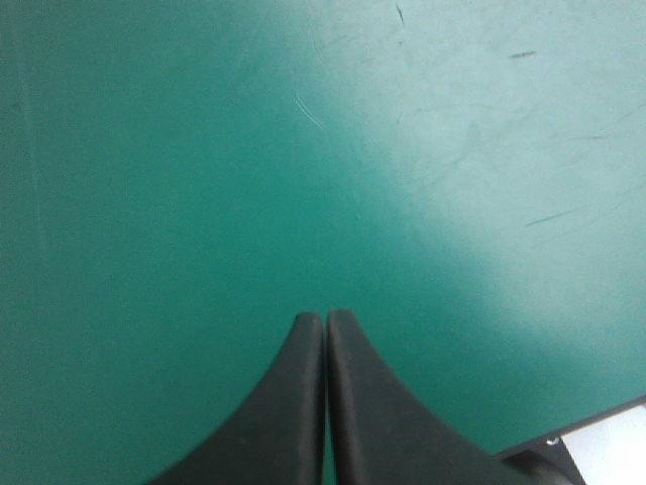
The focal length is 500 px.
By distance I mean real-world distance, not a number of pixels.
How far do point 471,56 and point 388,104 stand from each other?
0.034 metres

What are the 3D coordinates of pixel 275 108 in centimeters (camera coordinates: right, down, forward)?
(-1.8, -4.4, 20.2)

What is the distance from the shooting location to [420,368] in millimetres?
182

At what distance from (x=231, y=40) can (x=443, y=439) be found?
18.3 centimetres

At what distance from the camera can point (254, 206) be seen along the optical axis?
0.202 m

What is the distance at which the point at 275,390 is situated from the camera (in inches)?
3.24

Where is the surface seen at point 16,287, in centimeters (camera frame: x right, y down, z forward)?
(-13.8, 3.2, 23.1)

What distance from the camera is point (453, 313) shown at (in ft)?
0.590

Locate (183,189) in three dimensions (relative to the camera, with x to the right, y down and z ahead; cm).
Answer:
(-5.7, -1.2, 21.1)

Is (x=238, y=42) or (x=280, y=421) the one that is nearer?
(x=280, y=421)

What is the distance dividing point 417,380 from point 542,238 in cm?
6.7

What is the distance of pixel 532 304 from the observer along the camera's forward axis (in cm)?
17.3

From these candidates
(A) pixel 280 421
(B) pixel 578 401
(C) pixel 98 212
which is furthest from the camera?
(C) pixel 98 212

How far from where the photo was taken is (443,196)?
18.3 centimetres

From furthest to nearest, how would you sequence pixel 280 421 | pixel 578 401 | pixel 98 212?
pixel 98 212
pixel 578 401
pixel 280 421

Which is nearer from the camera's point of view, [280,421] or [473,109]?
[280,421]

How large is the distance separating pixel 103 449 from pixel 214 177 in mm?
125

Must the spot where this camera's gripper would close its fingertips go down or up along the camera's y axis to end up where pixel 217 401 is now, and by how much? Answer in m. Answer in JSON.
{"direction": "down", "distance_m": 0.043}

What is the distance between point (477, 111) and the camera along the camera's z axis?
0.597 ft

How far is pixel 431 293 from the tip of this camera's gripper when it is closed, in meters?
0.074

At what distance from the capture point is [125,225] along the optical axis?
0.712 feet

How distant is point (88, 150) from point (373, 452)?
0.204 meters

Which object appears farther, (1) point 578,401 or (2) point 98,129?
(2) point 98,129

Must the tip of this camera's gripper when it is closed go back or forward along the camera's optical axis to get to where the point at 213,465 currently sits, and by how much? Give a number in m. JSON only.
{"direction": "back", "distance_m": 0.058}

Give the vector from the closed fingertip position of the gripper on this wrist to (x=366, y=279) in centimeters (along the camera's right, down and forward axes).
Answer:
(1.7, -0.8, 6.9)

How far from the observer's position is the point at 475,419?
0.177 metres

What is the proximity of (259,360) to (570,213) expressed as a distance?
0.415 feet
